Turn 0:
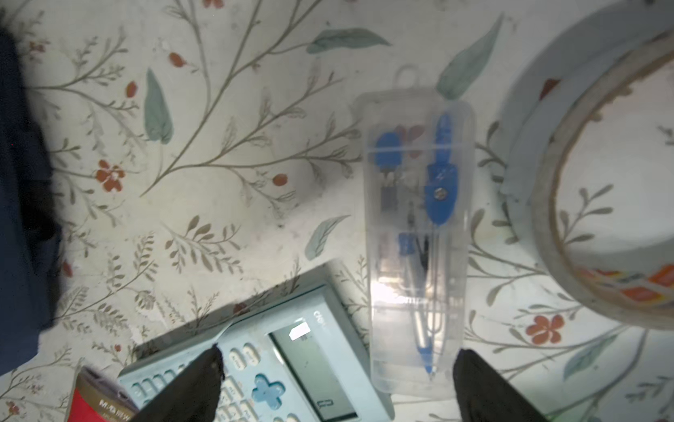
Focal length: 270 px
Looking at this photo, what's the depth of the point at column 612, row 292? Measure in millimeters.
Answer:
97 millimetres
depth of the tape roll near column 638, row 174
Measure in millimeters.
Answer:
101 millimetres
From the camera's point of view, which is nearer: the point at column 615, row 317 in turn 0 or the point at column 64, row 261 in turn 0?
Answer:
the point at column 615, row 317 in turn 0
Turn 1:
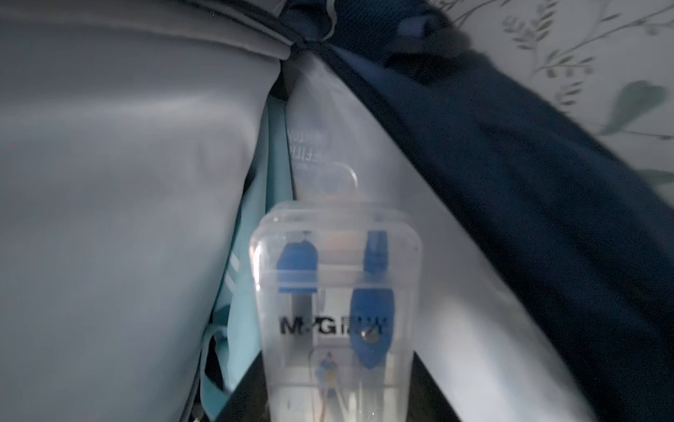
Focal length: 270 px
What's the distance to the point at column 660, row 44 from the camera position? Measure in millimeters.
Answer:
142 millimetres
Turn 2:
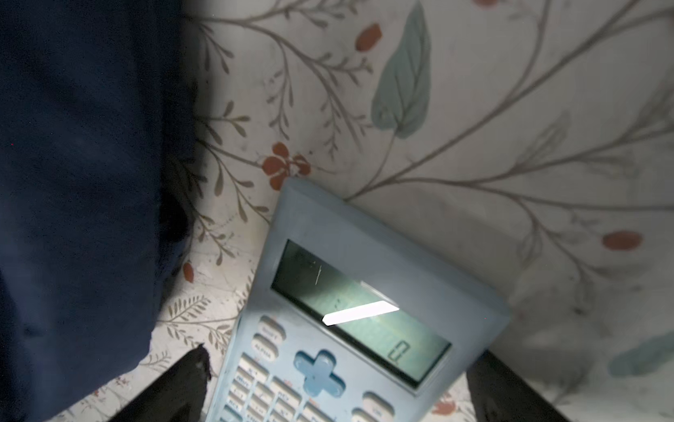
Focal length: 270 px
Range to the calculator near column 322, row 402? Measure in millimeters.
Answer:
107 millimetres
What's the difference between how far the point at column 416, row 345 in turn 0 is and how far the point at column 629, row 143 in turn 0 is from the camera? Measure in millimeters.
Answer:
42 millimetres
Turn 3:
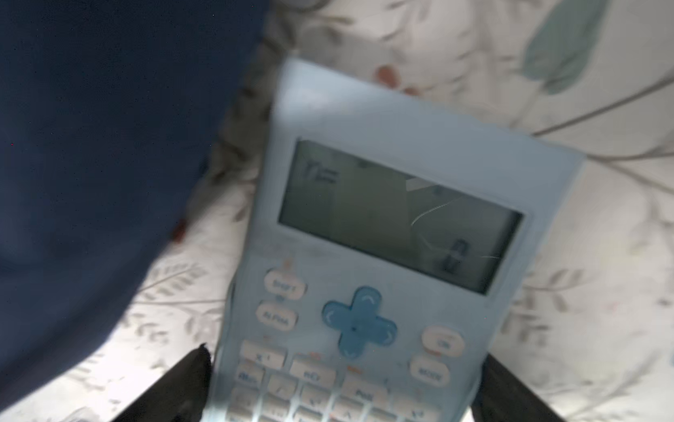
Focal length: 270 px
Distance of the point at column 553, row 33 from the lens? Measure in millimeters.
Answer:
71 millimetres
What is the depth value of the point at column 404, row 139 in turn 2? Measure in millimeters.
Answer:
85 millimetres
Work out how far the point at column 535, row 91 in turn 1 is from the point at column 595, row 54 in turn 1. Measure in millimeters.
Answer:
32 millimetres
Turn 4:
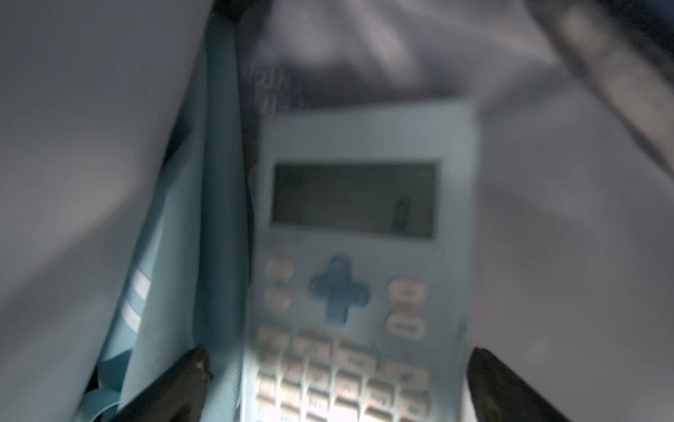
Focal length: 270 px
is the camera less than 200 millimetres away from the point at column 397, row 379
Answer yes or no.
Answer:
yes
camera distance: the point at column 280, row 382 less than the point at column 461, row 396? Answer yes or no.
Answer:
no
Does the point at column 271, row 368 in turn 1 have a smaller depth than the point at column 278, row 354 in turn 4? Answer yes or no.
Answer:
yes
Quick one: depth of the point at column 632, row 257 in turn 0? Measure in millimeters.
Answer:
110 millimetres
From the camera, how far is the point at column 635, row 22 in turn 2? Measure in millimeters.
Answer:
60 millimetres
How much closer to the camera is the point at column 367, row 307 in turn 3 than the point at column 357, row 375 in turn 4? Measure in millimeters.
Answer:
22 millimetres
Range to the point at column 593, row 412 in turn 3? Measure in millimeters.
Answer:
94 millimetres
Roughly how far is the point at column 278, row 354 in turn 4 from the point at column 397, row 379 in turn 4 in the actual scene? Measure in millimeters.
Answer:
48 millimetres
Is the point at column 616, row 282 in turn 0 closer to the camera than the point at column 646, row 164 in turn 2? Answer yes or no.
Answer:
no
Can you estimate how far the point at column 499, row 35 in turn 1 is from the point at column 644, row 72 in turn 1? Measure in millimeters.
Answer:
84 millimetres
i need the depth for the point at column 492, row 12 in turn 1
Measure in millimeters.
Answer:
196 millimetres
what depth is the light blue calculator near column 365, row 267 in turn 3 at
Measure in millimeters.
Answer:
76 millimetres
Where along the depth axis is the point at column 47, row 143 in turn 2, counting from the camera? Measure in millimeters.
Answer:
61 millimetres
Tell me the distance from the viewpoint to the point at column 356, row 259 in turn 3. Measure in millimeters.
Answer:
76 millimetres
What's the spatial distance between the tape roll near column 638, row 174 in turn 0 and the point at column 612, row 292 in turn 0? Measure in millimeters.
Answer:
43 millimetres
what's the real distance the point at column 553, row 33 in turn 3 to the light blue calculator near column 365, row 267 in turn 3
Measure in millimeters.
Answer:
77 millimetres
